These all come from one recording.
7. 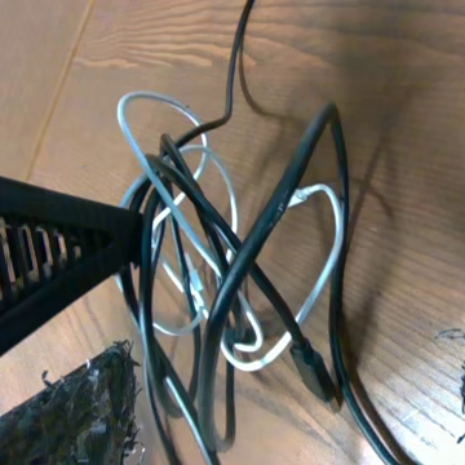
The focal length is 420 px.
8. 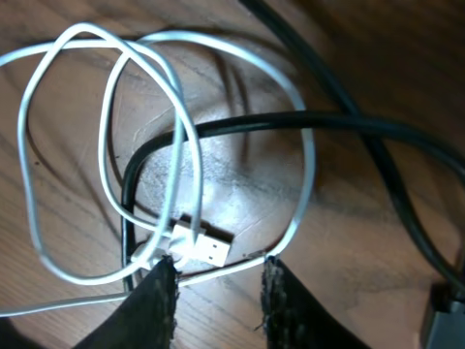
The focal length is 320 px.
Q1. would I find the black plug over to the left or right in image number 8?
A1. right

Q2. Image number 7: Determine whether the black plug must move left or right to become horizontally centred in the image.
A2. left

